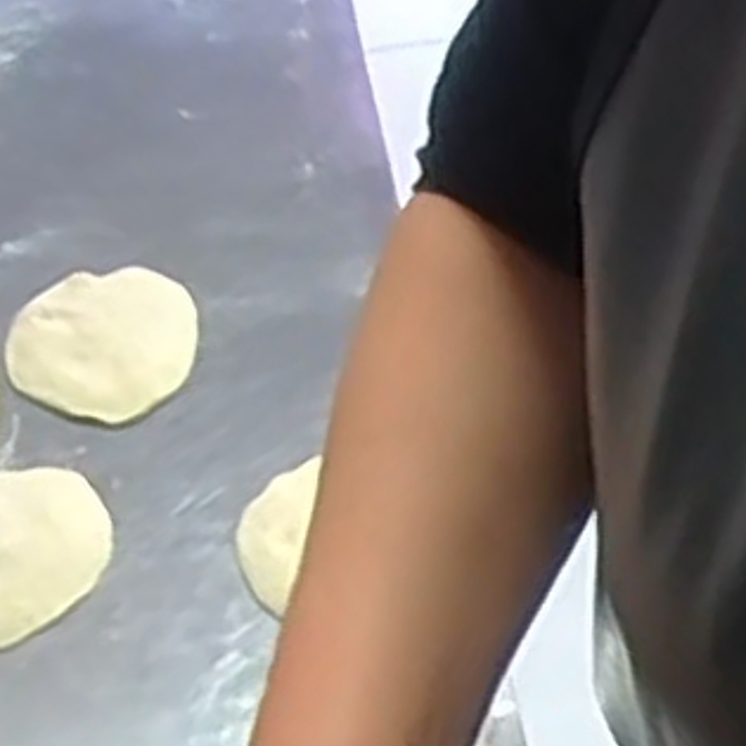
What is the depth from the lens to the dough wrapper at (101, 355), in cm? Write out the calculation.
Edges: (4, 345), (198, 345)
Physical span across the view ≈ 10.3 cm
Span in the image = 198 - 4 = 194 px
Focal length ≈ 1500 px
Distance = focal length · physical span / span in the image = 1500 · 10.3 / 194 = 79.6 cm
